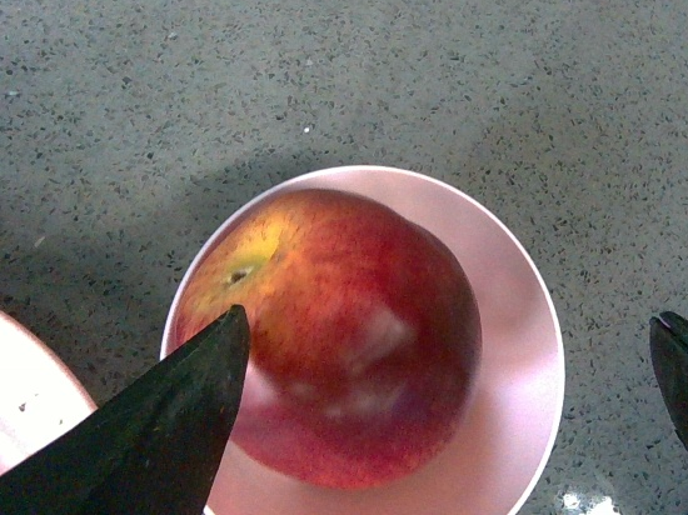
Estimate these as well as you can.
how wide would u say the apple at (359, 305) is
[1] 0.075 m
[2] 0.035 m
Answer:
1
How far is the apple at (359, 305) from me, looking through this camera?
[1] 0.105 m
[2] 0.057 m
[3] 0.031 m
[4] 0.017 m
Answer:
1
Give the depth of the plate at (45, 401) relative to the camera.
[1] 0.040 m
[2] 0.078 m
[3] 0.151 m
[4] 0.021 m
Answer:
3
